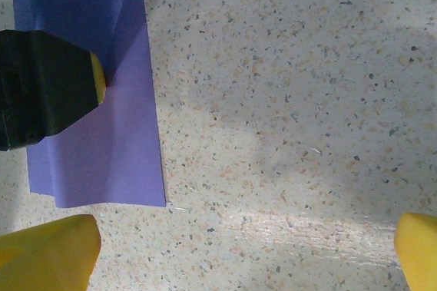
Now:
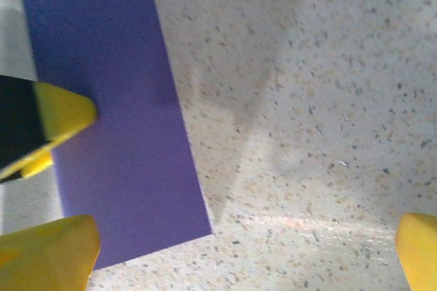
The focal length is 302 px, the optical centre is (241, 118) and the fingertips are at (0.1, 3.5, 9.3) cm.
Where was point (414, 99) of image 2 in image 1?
[384, 89]
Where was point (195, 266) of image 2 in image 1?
[169, 255]
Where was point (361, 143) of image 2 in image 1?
[334, 131]
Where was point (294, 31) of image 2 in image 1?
[272, 20]
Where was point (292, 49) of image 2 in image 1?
[271, 38]
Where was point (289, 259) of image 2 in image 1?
[263, 245]
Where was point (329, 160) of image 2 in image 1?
[303, 147]
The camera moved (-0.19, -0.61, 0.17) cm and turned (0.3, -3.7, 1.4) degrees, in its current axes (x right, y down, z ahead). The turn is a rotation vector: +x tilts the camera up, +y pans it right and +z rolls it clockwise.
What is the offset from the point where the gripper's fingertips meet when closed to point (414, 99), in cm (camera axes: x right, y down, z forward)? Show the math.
In image 1: (384, 89)
Lens distortion: small
Without the rotation = (384, 89) rotated by (-0.3, 3.7, -1.4) degrees = (408, 86)
Parallax in y = 86 - 99 = -13 px
Pixels from centre = 86 - 118 = -32 px
Depth = (focal length * move down - pixels from centre * move ahead) / parallax = (302 * (-0.61) - (-32) * 0.17) / (-13) = (-184.22 - (-5.44)) / (-13) = -178.78 / (-13) = 13.8 cm
Right of the camera = (x - centre x) * depth / focal length = (414 - 241) * 13.8 / 302 = 7.9 cm
Down from the camera = (y - centre y) * depth / focal length = (99 - 118) * 13.8 / 302 = -0.9 cm
Offset = (right, down, depth) - fingertips = (7.9, -0.9, 13.8) - (0.1, 3.5, 9.3) = (7.8, -4.4, 4.5) cm
Between the fingers? no
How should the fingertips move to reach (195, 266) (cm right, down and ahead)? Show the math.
In image 1: (169, 255)
Lens distortion: small
Without the rotation = (169, 255) rotated by (-0.3, 3.7, -1.4) degrees = (193, 257)
Parallax in y = 257 - 266 = -9 px, too small to triangulate
Depth by eye ~ 21.3 cm
Right of the camera ~ -3.3 cm
Down from the camera ~ 10.6 cm
Offset = (right, down, depth) - fingertips = (-3.3, 10.6, 21.3) - (0.1, 3.5, 9.3) = (-3.4, 7.1, 12.0) cm
Between the fingers? no
